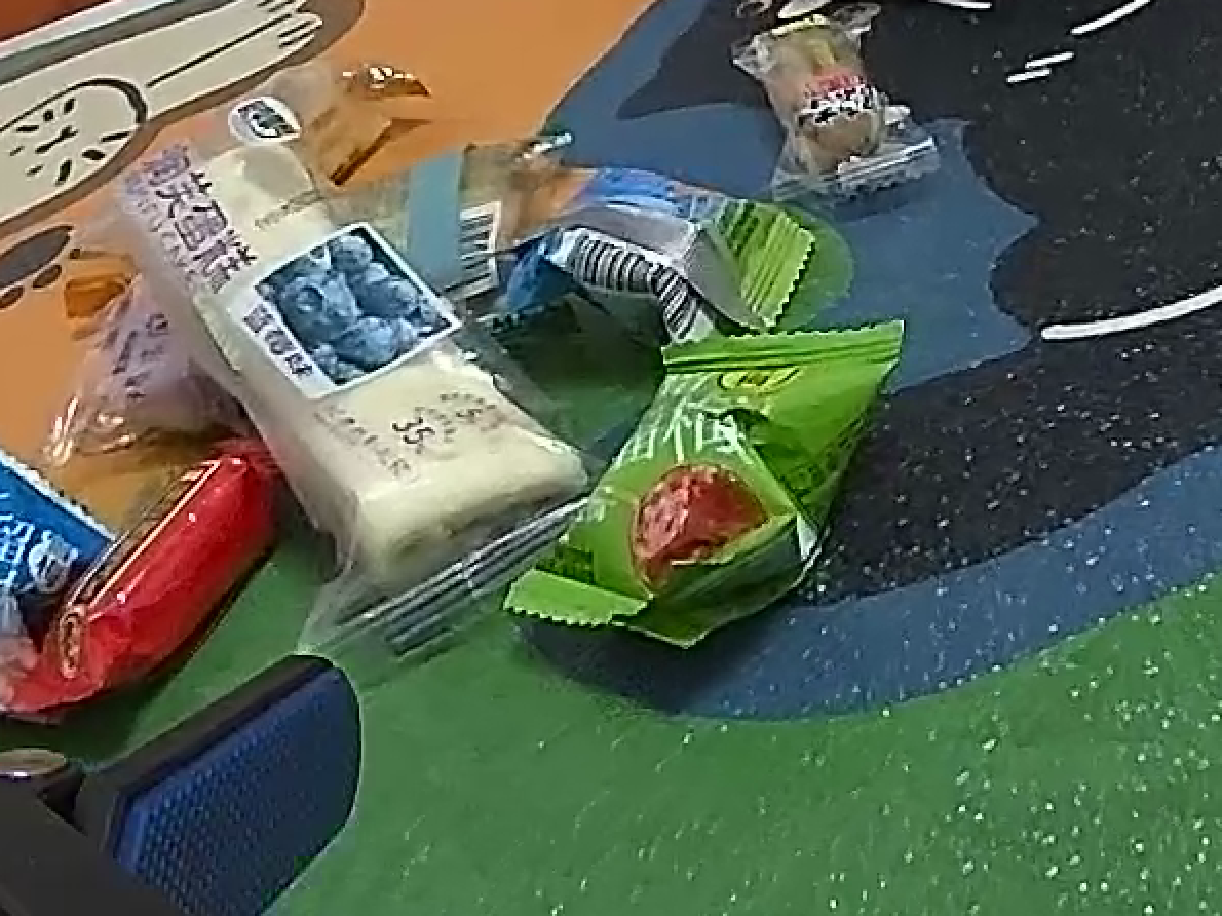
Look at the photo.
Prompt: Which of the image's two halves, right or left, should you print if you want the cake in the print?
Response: left

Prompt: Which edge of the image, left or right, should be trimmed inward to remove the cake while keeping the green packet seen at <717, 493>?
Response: left

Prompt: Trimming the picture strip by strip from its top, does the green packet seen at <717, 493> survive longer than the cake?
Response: yes

